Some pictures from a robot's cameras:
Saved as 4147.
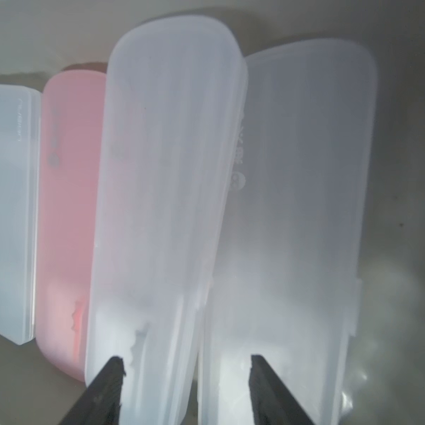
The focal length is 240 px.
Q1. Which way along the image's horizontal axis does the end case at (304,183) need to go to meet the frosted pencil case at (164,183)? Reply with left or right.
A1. Left.

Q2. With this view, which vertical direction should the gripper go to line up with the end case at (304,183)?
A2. Up.

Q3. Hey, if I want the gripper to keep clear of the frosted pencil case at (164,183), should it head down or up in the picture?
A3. Down.

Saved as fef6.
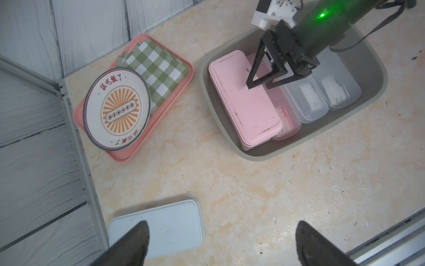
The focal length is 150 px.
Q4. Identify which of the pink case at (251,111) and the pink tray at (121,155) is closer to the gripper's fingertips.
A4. The pink case.

